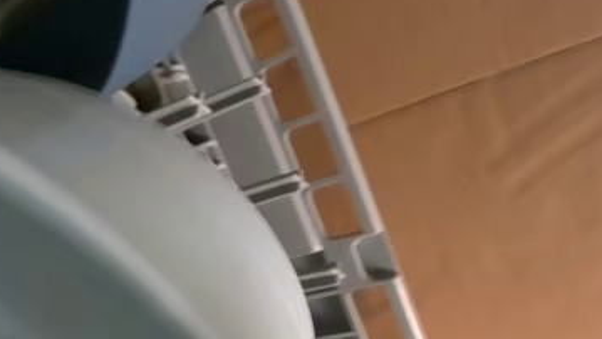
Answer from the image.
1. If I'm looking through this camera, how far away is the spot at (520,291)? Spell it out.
Five hundred eleven millimetres.
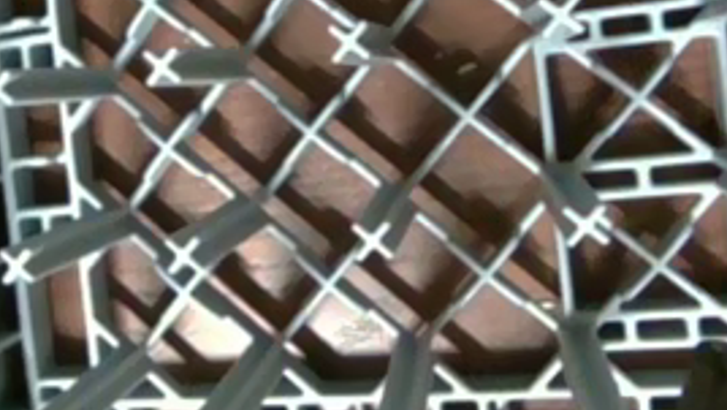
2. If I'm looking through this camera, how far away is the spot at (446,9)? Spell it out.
Three hundred twelve millimetres.
